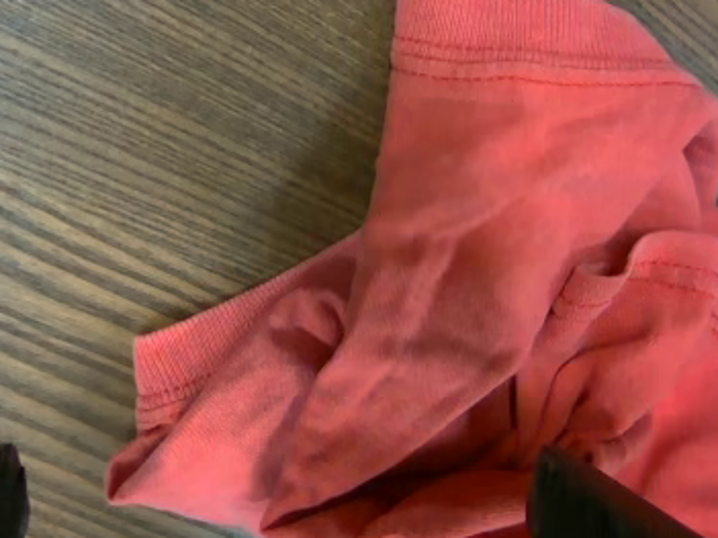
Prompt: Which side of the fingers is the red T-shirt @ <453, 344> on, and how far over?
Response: right by 0.038m

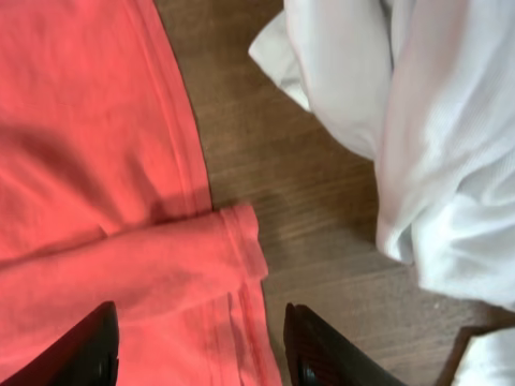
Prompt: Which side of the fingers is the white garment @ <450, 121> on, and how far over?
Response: right by 0.065m

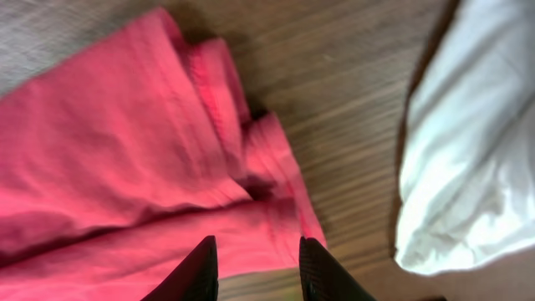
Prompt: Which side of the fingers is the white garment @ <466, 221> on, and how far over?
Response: right by 0.127m

